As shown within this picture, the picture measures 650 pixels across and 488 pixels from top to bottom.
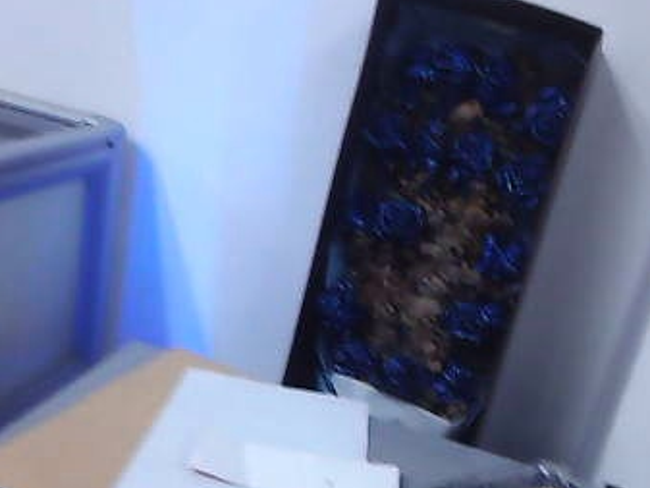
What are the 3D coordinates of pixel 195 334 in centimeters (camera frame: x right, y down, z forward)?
(-15.9, 11.2, 108.4)

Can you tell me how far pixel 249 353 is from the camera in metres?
1.07

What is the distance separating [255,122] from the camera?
0.99 meters

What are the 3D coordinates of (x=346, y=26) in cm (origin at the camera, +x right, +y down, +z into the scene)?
(2.3, -22.7, 93.5)

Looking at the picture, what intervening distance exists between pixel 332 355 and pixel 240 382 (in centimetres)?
19.3

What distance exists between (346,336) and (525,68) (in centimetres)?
31.0

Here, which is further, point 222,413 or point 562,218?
point 562,218

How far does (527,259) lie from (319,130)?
0.917 feet

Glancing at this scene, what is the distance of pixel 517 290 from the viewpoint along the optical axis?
2.723 ft

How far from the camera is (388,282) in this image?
2.829ft

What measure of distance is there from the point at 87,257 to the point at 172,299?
0.394 ft

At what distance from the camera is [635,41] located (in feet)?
2.80

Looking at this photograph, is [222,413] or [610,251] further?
[610,251]

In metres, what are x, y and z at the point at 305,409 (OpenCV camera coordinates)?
(-0.015, 0.128, 0.674)

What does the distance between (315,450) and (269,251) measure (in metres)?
0.43

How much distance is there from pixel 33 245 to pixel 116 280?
0.595 ft

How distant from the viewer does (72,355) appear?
41.06 inches

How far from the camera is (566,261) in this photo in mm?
924

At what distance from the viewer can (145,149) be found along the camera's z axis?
104.0cm

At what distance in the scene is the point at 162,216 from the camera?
1.05 m
